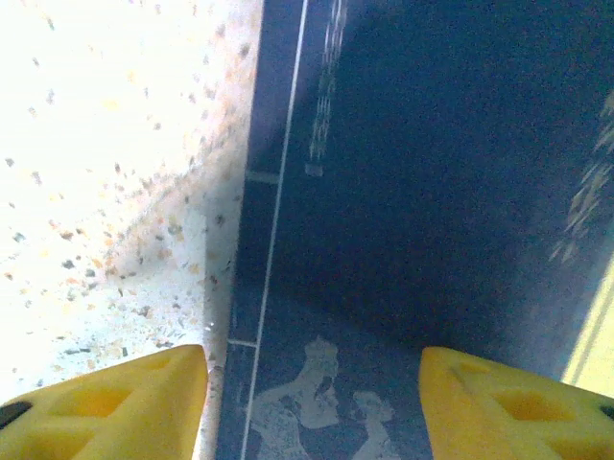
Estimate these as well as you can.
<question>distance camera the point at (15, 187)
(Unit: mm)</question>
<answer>100 mm</answer>
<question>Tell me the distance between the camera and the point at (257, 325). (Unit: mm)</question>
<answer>116 mm</answer>
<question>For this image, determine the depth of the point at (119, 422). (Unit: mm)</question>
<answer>59 mm</answer>
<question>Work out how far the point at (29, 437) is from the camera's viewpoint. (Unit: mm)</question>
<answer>57 mm</answer>
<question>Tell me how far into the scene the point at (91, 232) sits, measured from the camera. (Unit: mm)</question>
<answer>108 mm</answer>
